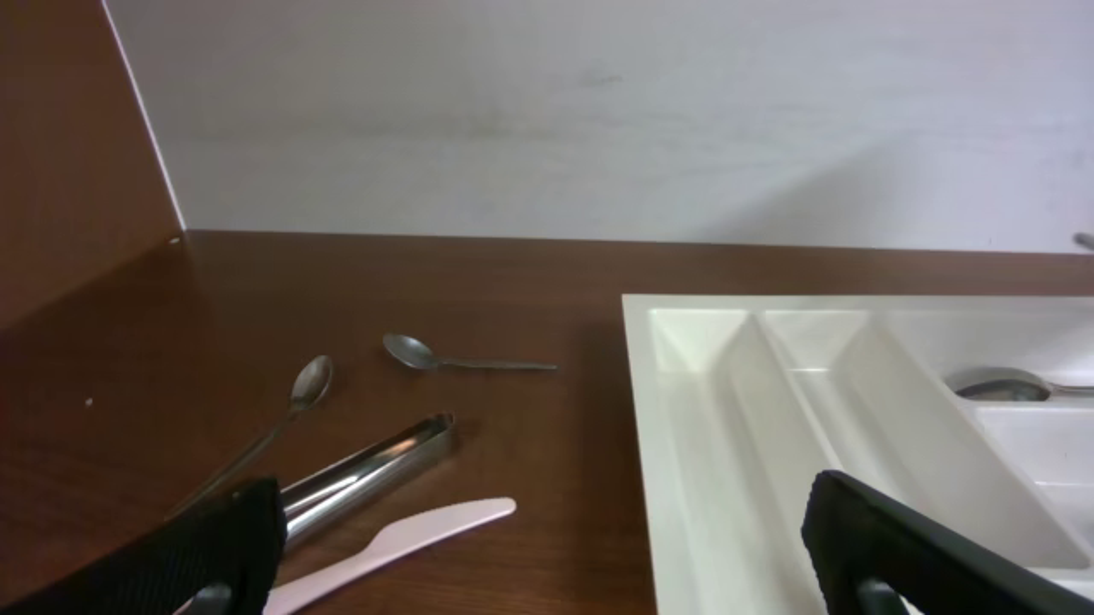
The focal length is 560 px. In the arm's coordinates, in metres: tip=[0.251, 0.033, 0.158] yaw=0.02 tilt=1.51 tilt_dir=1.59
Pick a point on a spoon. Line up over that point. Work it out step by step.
Spoon: pixel (404, 347)
Spot straight below the gripper: below the image
Offset right in the image: about -0.113 m
Offset up in the image: about 0.285 m
Image right, in the arm's axes = (cos(yaw), sin(yaw)) = (cos(0.02), sin(0.02)) = (1.000, 0.020)
Image up, in the arm's axes = (-sin(yaw), cos(yaw)) = (-0.020, 1.000)
Move = offset right * image right + offset up * image up = -0.113 * (1.000, 0.020) + 0.285 * (-0.020, 1.000) = (-0.119, 0.283) m
Target = tip + move = (0.251, 0.033) + (-0.119, 0.283) = (0.132, 0.316) m
Length of the move = sqrt((-0.119)^2 + 0.283^2) = 0.307 m
Lined up before the move (within 0.02 m)? 0.307 >= 0.02, so no
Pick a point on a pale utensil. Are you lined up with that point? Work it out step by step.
Pale utensil: pixel (438, 523)
Spot straight below the gripper: below the image
Offset right in the image: about -0.062 m
Offset up in the image: about 0.134 m
Image right, in the arm's axes = (cos(yaw), sin(yaw)) = (cos(0.02), sin(0.02)) = (1.000, 0.020)
Image up, in the arm's axes = (-sin(yaw), cos(yaw)) = (-0.020, 1.000)
Move = offset right * image right + offset up * image up = -0.062 * (1.000, 0.020) + 0.134 * (-0.020, 1.000) = (-0.065, 0.133) m
Target = tip + move = (0.251, 0.033) + (-0.065, 0.133) = (0.186, 0.166) m
Length of the move = sqrt((-0.065)^2 + 0.133^2) = 0.148 m
Lined up (within 0.02 m)? 0.148 >= 0.02, so no
